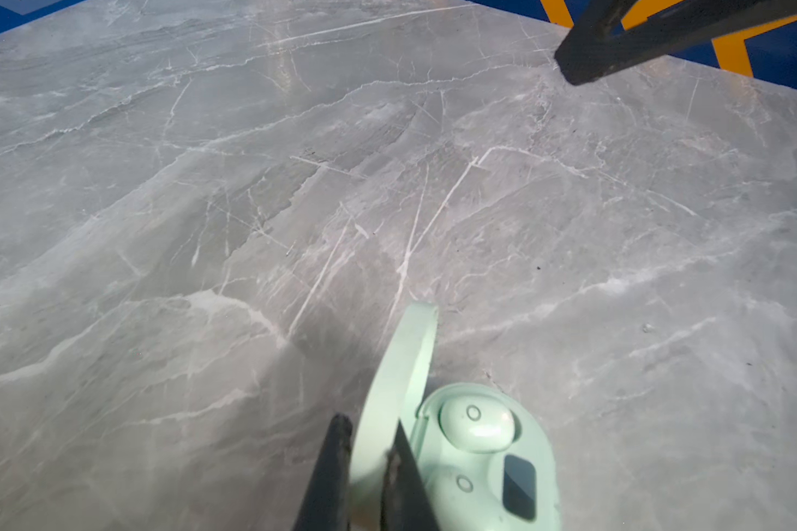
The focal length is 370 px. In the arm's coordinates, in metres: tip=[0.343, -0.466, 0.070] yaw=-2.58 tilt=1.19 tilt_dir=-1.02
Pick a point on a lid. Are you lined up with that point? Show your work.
Lid: at (398, 383)
Going straight down, the gripper lands at: (362, 437)
Offset right in the picture ≈ 0.008 m
Offset up in the picture ≈ 0.005 m
Picture right, in the arm's axes = (cos(yaw), sin(yaw)) = (cos(-2.58), sin(-2.58)) = (-0.846, -0.533)
Picture up, in the arm's axes = (-sin(yaw), cos(yaw)) = (0.533, -0.846)
Move = offset right × picture right + offset up × picture up = 0.008 × (-0.846, -0.533) + 0.005 × (0.533, -0.846) = (-0.004, -0.008) m
Goal = tip + move = (0.343, -0.466) + (-0.004, -0.008) = (0.339, -0.474) m
Length of the move = √((-0.004)² + (-0.008)²) = 0.009 m
Lined up (within 0.02 m)? 0.009 < 0.02, so yes
